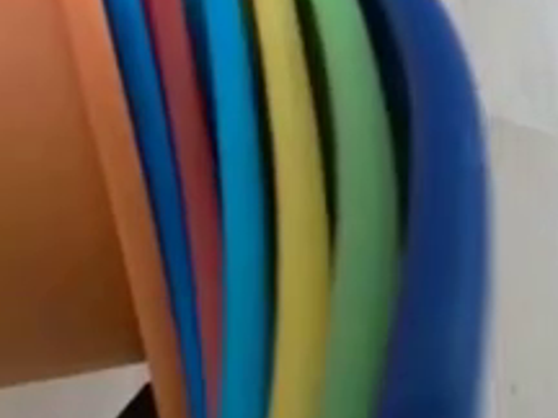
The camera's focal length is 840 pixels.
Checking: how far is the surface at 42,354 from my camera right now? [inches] Around 3.1 inches
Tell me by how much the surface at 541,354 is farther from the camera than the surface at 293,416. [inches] Around 6.8 inches
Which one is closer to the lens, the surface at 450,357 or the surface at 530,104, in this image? The surface at 450,357
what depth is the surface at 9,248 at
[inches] Around 2.8 inches
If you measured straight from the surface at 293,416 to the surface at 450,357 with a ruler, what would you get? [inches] Around 0.4 inches
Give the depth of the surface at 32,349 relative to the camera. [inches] Around 3.1 inches
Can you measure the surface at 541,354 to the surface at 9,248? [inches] Around 7.3 inches
